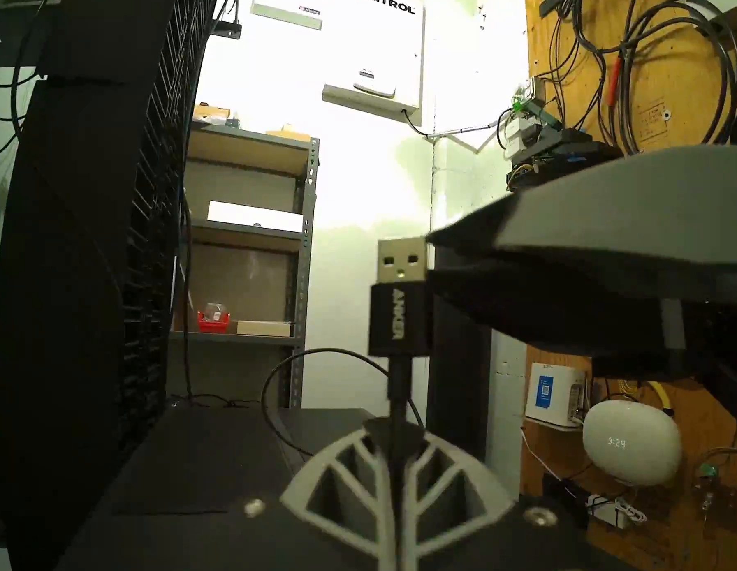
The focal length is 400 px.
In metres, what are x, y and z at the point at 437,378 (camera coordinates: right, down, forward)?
(0.303, 0.403, 1.720)

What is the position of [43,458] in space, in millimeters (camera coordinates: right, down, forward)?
(-341, 173, 362)

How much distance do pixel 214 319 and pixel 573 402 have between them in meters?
1.235

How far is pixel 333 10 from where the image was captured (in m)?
1.873

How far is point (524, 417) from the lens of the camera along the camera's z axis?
1.454m

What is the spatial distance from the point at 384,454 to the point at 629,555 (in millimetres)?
1309

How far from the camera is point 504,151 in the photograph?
1834 mm

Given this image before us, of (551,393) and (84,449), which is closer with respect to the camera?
(84,449)

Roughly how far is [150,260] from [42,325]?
0.198m

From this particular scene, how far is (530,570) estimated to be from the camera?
0.182ft

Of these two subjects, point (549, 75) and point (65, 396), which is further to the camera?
point (549, 75)

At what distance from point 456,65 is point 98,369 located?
7.379 feet

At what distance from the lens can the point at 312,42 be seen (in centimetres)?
191.1

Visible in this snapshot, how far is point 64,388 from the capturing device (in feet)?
1.240

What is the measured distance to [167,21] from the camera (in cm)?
44.5

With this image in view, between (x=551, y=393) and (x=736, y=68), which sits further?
(x=551, y=393)

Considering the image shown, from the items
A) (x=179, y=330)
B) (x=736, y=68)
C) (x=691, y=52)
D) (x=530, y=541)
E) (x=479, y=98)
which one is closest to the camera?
(x=530, y=541)

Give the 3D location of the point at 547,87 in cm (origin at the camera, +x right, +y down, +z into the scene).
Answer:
(70.0, -79.9, 151.9)

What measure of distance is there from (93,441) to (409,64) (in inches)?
82.92

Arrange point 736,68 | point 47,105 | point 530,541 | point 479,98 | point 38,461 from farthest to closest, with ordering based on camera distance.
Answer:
point 479,98, point 736,68, point 47,105, point 38,461, point 530,541

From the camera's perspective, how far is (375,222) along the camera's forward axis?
192.7cm

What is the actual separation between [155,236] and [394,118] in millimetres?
1691

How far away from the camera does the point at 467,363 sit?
167.9cm
